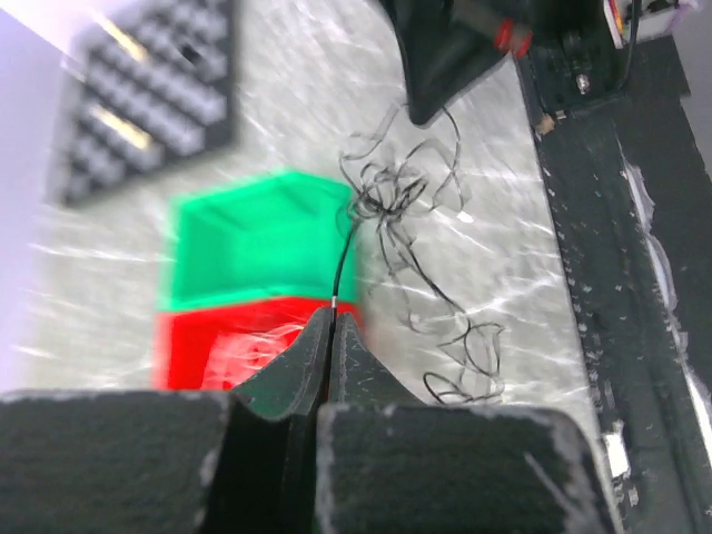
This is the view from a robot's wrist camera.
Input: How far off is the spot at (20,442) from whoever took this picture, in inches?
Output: That's 1.3 inches.
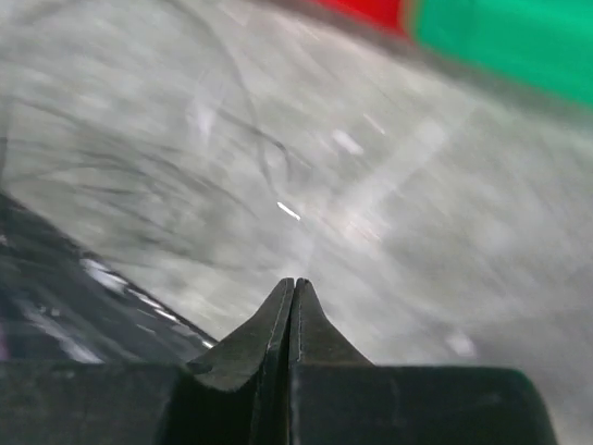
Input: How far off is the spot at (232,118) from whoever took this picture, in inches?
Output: That's 9.1 inches.
